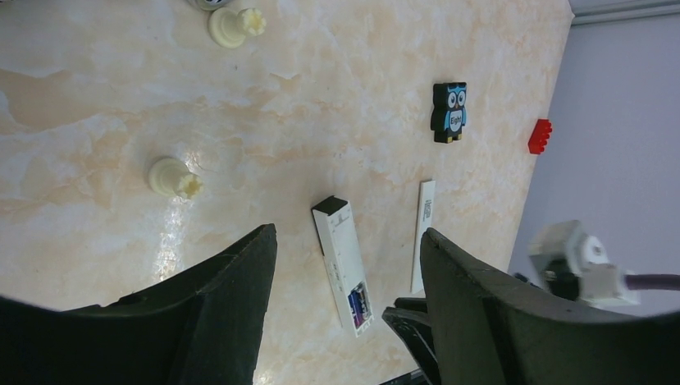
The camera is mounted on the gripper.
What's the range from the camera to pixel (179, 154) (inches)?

Roughly 8.9 in

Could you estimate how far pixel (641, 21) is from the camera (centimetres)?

Roughly 69.4 cm

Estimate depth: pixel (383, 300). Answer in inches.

Roughly 16.7 in

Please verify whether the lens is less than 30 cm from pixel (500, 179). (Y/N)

N

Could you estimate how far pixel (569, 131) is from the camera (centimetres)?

Roughly 75.2 cm

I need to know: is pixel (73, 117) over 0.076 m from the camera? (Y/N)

Y

